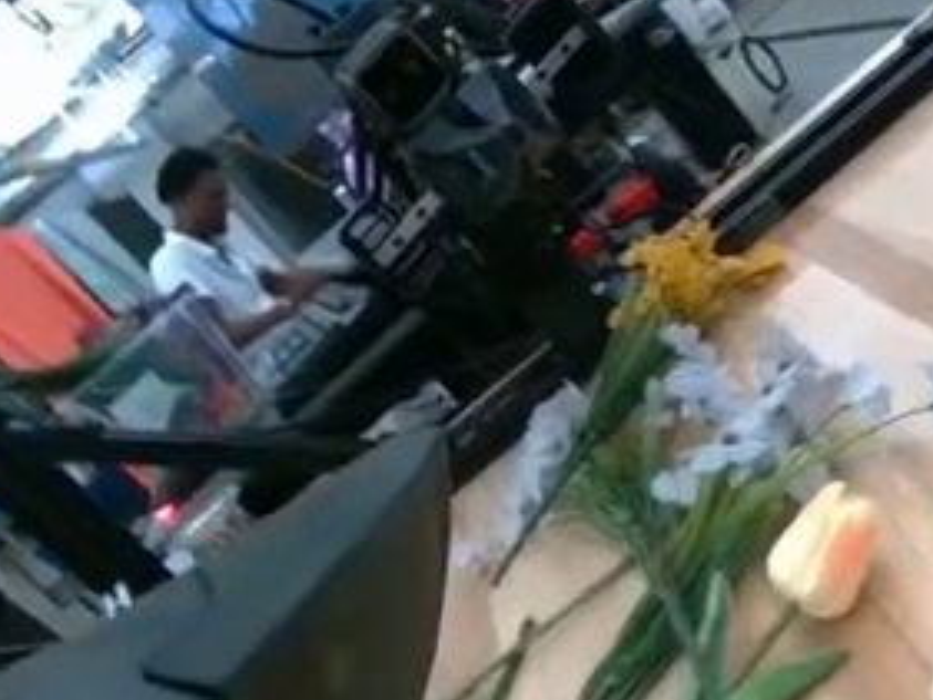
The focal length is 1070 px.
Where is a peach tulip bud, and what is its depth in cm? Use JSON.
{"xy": [818, 559], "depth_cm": 37.5}
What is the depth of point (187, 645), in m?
0.06
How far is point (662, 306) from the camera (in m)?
0.67
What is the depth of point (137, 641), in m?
0.06
